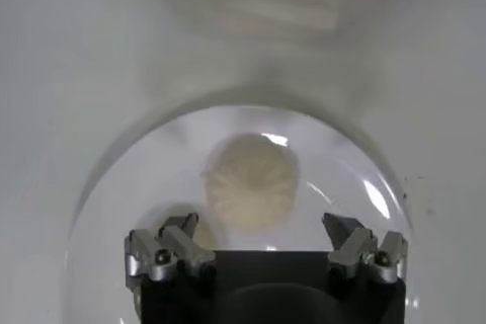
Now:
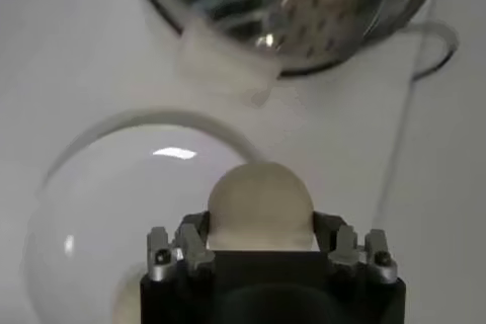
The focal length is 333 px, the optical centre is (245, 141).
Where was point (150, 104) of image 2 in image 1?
[183, 95]
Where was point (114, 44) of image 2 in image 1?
[120, 28]
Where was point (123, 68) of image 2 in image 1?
[137, 56]
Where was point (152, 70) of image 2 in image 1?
[175, 49]
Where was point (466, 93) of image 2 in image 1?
out of view
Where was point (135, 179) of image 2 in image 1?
[186, 198]
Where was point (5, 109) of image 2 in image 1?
[2, 145]
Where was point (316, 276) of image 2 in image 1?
on the gripper
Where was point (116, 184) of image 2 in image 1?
[164, 211]
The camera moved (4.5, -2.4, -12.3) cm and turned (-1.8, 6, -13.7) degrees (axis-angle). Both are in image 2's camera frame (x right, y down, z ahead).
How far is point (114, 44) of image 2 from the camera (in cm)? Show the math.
Same point in image 1: (120, 28)
Lens distortion: small
Without the rotation = (120, 28) rotated by (1.8, -6, 13.7) degrees = (111, -21)
Parallax in y = -21 − 44 = -65 px
Pixels from centre = -21 − 141 = -162 px
Depth = (focal length × move down − pixels from centre × move ahead) ÷ parallax = (333 × (-2.4) − (-162) × (-12.3)) ÷ (-65) = (-799.2 − 1992.6) ÷ (-65) = -2791.8 ÷ (-65) = 43.0 cm
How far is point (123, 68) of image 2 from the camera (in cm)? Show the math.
Same point in image 1: (137, 56)
Lens distortion: small
Without the rotation = (137, 56) rotated by (1.8, -6, 13.7) degrees = (122, 13)
Parallax in y = 13 − 68 = -55 px
Pixels from centre = 13 − 141 = -128 px
Depth = (focal length × move down − pixels from centre × move ahead) ÷ parallax = (333 × (-2.4) − (-128) × (-12.3)) ÷ (-55) = (-799.2 − 1574.4) ÷ (-55) = -2373.6 ÷ (-55) = 43.2 cm
